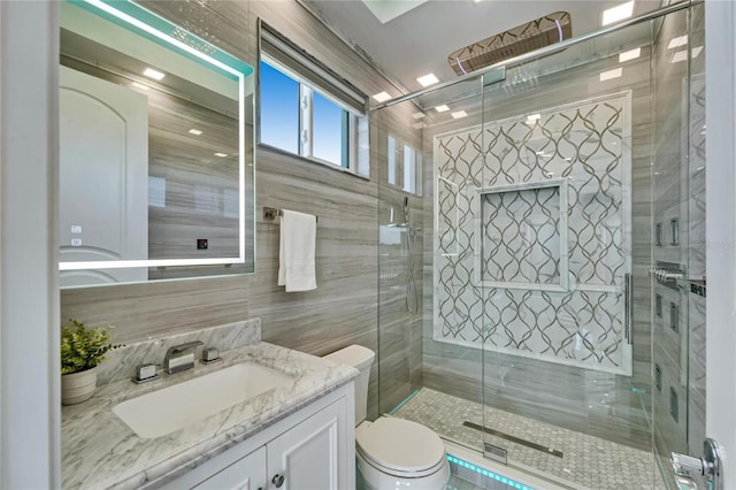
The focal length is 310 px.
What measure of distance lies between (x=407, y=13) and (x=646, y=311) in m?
2.45

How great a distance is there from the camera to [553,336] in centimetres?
236

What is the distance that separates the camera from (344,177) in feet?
6.80

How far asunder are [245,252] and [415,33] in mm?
1785

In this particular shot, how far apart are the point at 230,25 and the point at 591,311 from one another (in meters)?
2.80

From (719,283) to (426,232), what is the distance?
2.35 m

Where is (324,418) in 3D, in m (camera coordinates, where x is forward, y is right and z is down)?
(1.07, -0.15, 0.60)

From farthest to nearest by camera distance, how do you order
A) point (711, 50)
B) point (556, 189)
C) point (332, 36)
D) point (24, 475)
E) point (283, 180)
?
point (556, 189) → point (332, 36) → point (283, 180) → point (711, 50) → point (24, 475)

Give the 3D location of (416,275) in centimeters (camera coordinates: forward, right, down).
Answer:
(281, 44, 28)

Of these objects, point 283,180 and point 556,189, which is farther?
point 556,189

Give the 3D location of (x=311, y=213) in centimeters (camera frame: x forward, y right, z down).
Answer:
(181, -33, -18)

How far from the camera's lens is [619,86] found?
215cm

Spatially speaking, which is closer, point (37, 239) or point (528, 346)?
point (37, 239)

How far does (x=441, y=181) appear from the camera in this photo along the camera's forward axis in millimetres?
2785

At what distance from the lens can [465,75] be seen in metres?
2.26

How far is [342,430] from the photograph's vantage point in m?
1.15

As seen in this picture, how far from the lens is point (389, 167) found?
2.53m

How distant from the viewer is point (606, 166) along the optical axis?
86.1 inches

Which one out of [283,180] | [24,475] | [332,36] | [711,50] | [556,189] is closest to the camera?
[24,475]

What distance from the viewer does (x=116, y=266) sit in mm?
1045

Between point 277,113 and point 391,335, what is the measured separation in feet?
5.99

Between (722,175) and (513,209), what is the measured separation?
85.0 inches

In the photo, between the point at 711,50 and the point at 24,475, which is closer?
the point at 24,475
